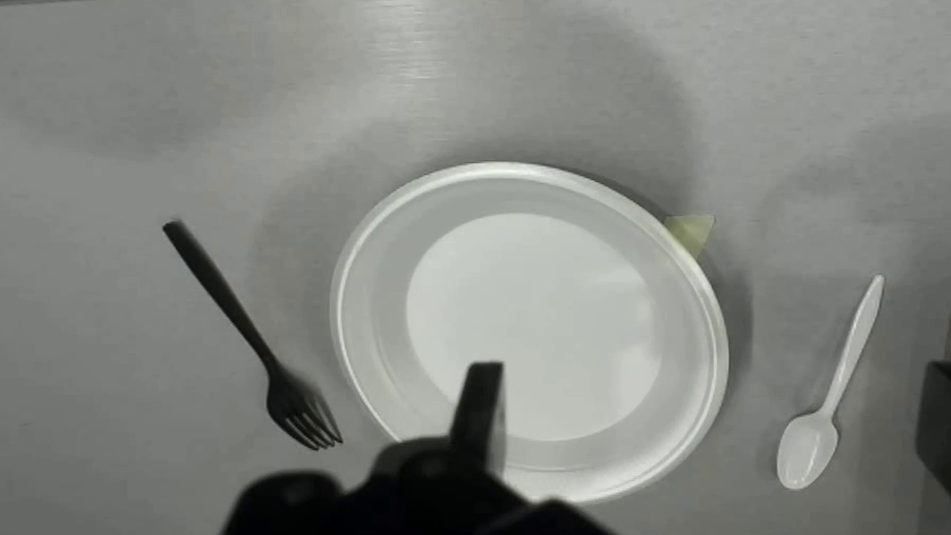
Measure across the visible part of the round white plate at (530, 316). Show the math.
Real size ≈ 22.8 cm
Edges: (346, 245), (719, 407)
Size in the image = √((719 - 346)² + (407 - 245)²) = 407 px
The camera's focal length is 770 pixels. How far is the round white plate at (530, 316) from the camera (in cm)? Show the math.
Distance from the camera = focal length × real size / size in the image = 770 × 22.8 / 407 = 43.1 cm
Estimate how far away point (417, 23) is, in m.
0.38
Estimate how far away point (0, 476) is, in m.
0.60
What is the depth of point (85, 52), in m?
0.42
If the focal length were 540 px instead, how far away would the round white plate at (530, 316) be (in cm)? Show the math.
Distance from the camera = focal length × real size / size in the image = 540 × 22.8 / 407 = 30.3 cm
